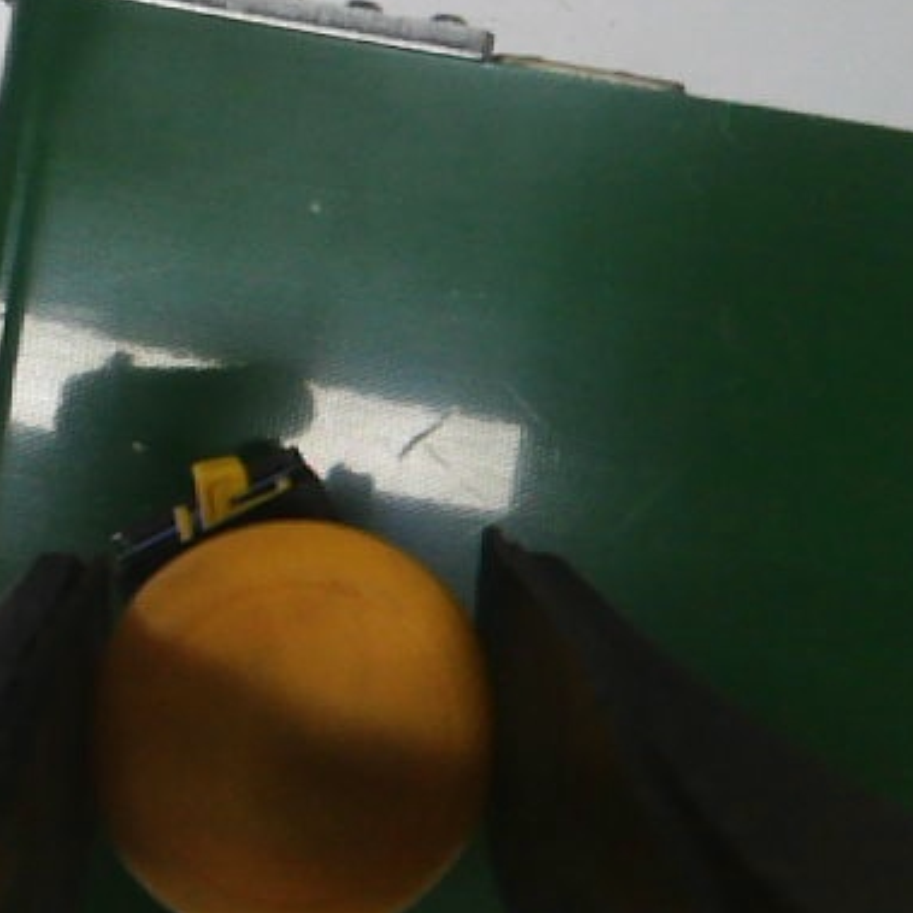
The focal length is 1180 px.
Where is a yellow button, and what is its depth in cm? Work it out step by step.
Location: (295, 716)
Edges: (97, 733), (487, 733)
Size in the image = 487 − 97 = 390 px
Actual size ≈ 3.8 cm
Distance = focal length × actual size ÷ size in the image = 1180 × 3.8 ÷ 390 = 11.5 cm
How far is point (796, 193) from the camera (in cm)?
19.8
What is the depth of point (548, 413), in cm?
19.6
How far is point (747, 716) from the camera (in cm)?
8.8
